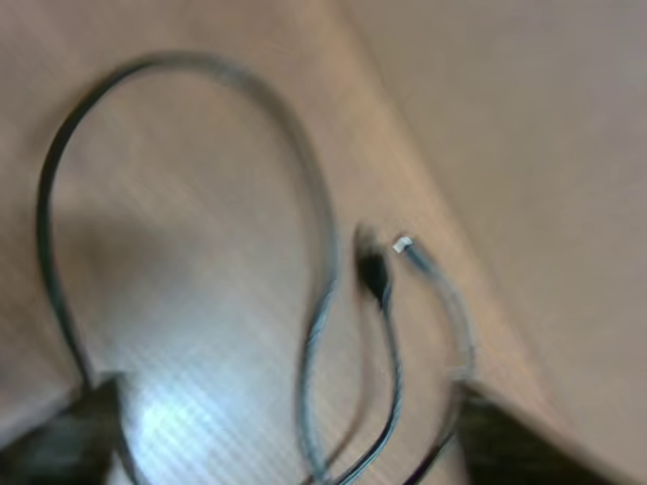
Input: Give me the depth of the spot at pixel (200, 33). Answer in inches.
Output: 8.5 inches
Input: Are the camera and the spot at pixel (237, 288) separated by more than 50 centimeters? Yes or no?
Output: No
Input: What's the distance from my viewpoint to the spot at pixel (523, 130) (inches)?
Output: 10.2 inches
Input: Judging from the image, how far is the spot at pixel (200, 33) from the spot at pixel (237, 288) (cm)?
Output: 13.0 centimeters
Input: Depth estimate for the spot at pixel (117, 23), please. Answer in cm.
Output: 19.1 centimeters
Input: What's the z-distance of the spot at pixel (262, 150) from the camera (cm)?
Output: 23.2 centimeters
